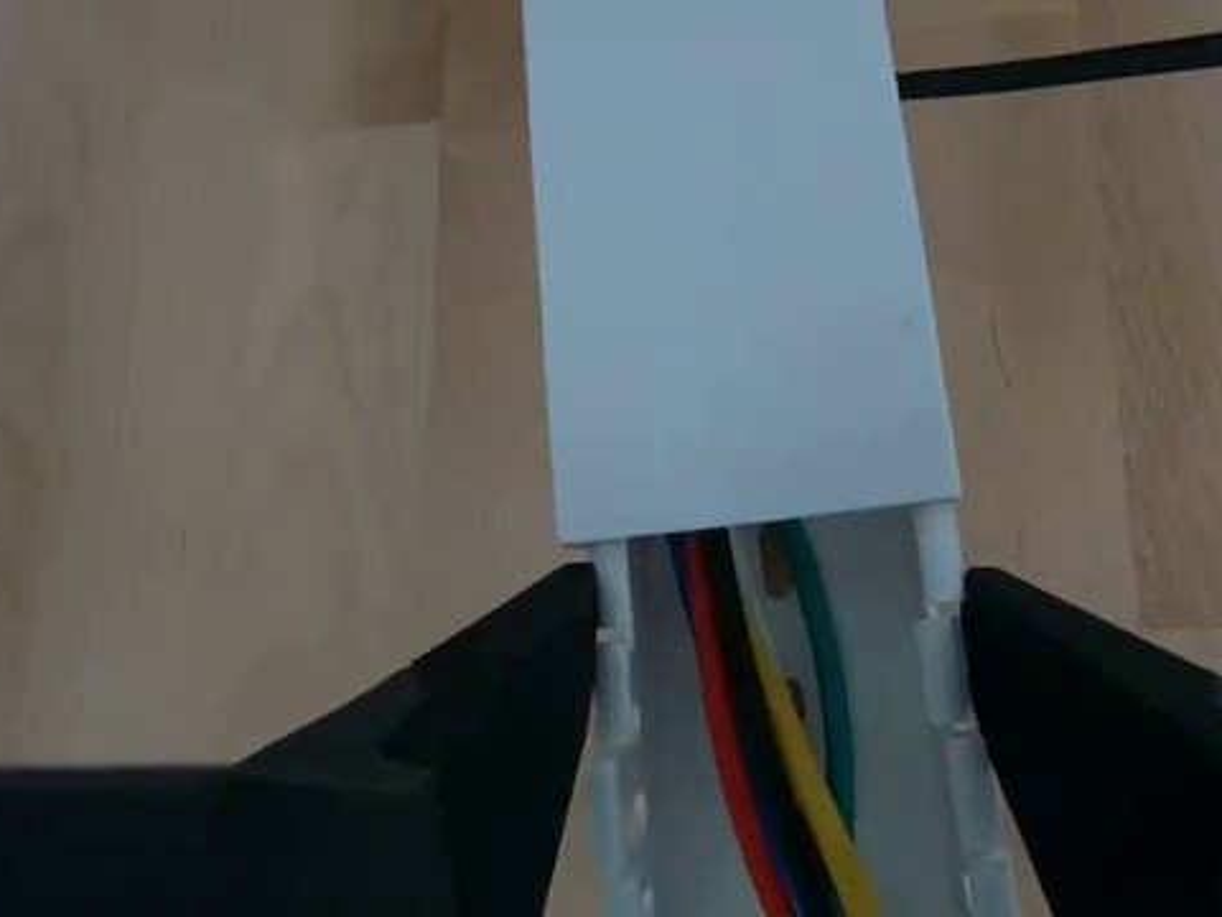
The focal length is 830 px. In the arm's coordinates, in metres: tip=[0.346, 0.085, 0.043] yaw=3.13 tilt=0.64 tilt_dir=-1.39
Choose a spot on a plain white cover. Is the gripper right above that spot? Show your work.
Plain white cover: pixel (749, 408)
Going straight down, the gripper lands at: (789, 627)
Gap right in the picture ≈ -0.002 m
Gap up in the picture ≈ 0.022 m
Picture right, in the arm's axes = (cos(yaw), sin(yaw)) = (cos(3.13), sin(3.13)) = (-1.000, 0.012)
Picture up, in the arm's axes = (-sin(yaw), cos(yaw)) = (-0.012, -1.000)
Move = gap right × picture right + gap up × picture up = -0.002 × (-1.000, 0.012) + 0.022 × (-0.012, -1.000) = (0.002, -0.022) m
Target = tip + move = (0.346, 0.085) + (0.002, -0.022) = (0.348, 0.063) m
Length of the move = √(0.002² + (-0.022)²) = 0.022 m
Lined up (within 0.02 m)? 0.022 ≥ 0.02, so no
